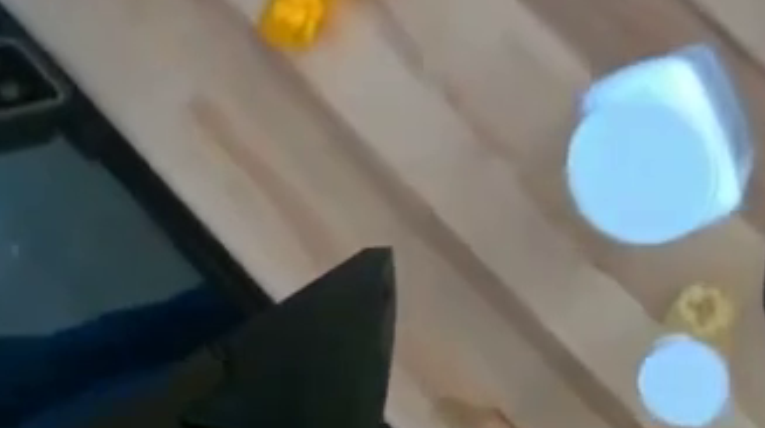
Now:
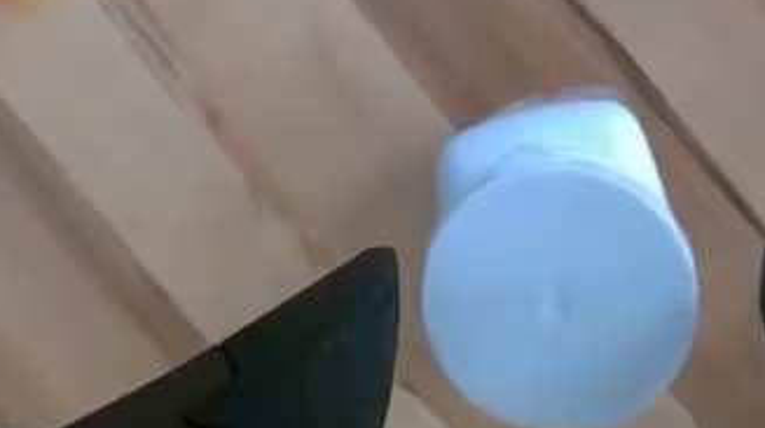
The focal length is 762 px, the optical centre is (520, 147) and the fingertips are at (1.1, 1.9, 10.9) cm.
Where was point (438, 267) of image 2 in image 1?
[575, 165]
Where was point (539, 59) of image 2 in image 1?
[651, 29]
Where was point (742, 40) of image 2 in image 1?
out of view
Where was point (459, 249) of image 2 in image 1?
[586, 152]
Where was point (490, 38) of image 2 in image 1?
[617, 20]
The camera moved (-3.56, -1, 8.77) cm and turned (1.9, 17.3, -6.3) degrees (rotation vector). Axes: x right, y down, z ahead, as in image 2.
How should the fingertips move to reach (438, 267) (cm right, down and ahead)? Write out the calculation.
Match in image 1: (575, 165)
Lens distortion: small
Without the rotation = (575, 165) rotated by (-1.9, -17.3, 6.3) degrees = (338, 184)
Disparity in x = 338 - 438 = -100 px
Pixels from centre = 338 - 520 = -182 px
Depth = (focal length * move right - pixels from centre * move ahead) / disparity = (762 * (-3.56) - (-182) * 8.77) / (-100) = (-2712.72 - (-1596.14)) / (-100) = -1116.58 / (-100) = 11.2 cm
Right of the camera = (x - centre x) * depth / focal length = (438 - 520) * 11.2 / 762 = -1.2 cm
Down from the camera = (y - centre y) * depth / focal length = (267 - 147) * 11.2 / 762 = 1.8 cm
From the fingertips = (right, down, depth) - fingertips = (-1.2, 1.8, 11.2) - (1.1, 1.9, 10.9) = (-2.3, -0.1, 0.3) cm
Would closing now pinch that exact spot? maybe
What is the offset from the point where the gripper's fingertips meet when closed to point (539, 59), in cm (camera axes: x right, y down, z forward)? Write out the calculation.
Match in image 1: (651, 29)
Lens distortion: small
Without the rotation = (651, 29) rotated by (-1.9, -17.3, 6.3) degrees = (430, 58)
Disparity in x = 430 - 539 = -109 px
Pixels from centre = 430 - 520 = -90 px
Depth = (focal length * move right - pixels from centre * move ahead) / disparity = (762 * (-3.56) - (-90) * 8.77) / (-109) = (-2712.72 - (-789.3)) / (-109) = -1923.42 / (-109) = 17.6 cm
Right of the camera = (x - centre x) * depth / focal length = (539 - 520) * 17.6 / 762 = 0.4 cm
Down from the camera = (y - centre y) * depth / focal length = (59 - 147) * 17.6 / 762 = -2.0 cm
From the fingertips = (right, down, depth) - fingertips = (0.4, -2.0, 17.6) - (1.1, 1.9, 10.9) = (-0.7, -3.9, 6.7) cm
Would closing now pinch that exact spot? no
